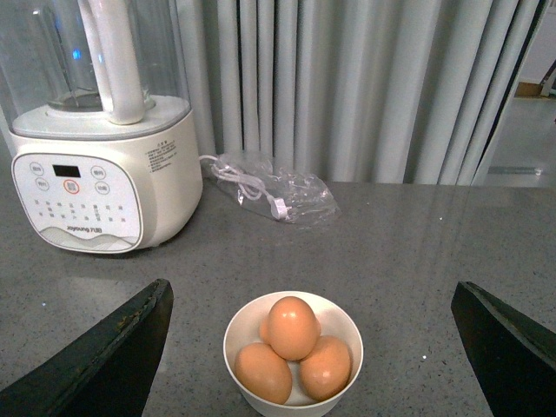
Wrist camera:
How far forward must the end effector still travel before its fingertips draw level with the egg at 293,326 (inches)?
Answer: About 4.6 inches
The white bowl at 334,311 sideways from the fingers: how far (inches)?
Answer: 1.8 inches right
How big a vertical shift, in the gripper's own frame, aims the gripper at the egg at 293,326 (inches)?
Answer: 5.7 inches down
How far vertically does the white bowl at 334,311 sit from the gripper's forward line, in the gripper's own frame (inches)?
Answer: 6.9 inches down
How far off is the white bowl at 334,311 from whoever took this picture (inches)?
Answer: About 12.9 inches
